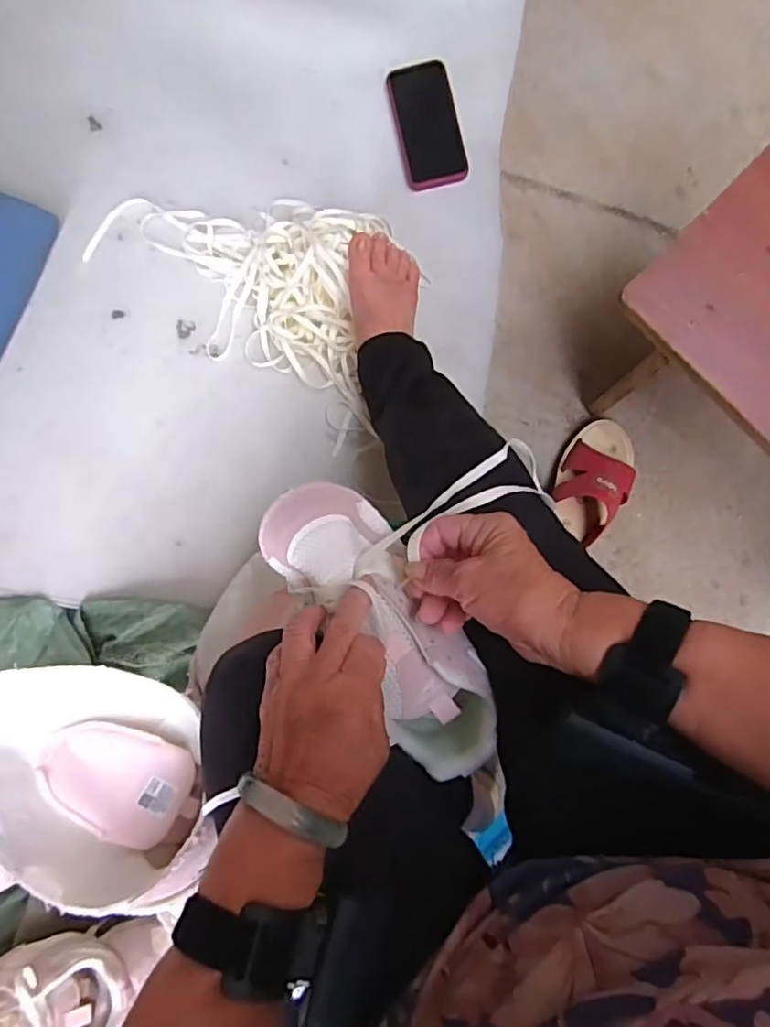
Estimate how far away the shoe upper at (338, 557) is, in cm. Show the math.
Edge pixels: (289, 490), (481, 767)
True span parallel to the image plane: about 23.6 cm
Span in pixels = sqrt((481 - 289)^2 + (767 - 490)^2) = 337 px
Focal length: about 600 px
Depth = focal length * true span / span in pixels = 600 * 23.6 / 337 = 42.0 cm
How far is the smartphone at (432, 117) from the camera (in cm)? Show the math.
Edge pixels: (413, 65), (441, 187)
True span parallel to the image plane: about 16.5 cm
Span in pixels = sqrt((441 - 413)^2 + (187 - 65)^2) = 125 px
Depth = focal length * true span / span in pixels = 600 * 16.5 / 125 = 79.2 cm
